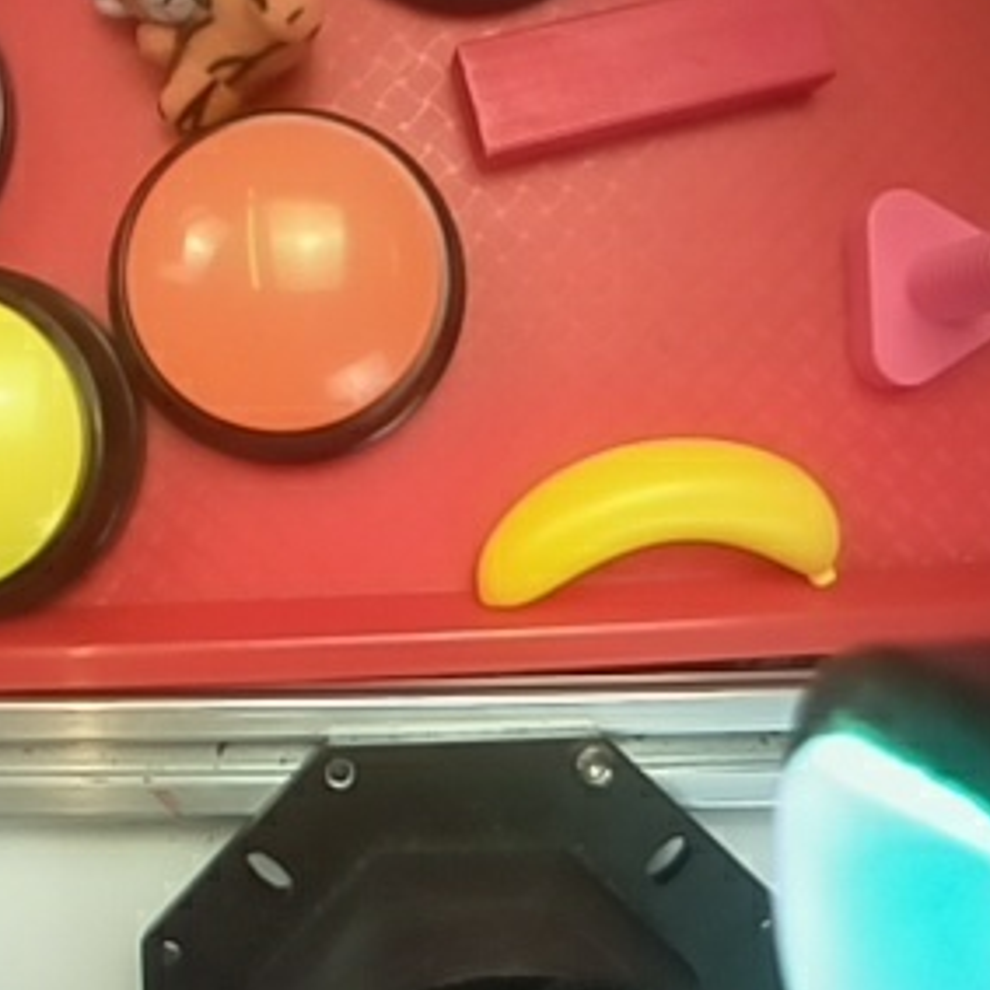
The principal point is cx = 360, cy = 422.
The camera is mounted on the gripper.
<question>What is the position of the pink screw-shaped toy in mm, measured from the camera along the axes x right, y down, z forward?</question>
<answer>136, -34, 263</answer>
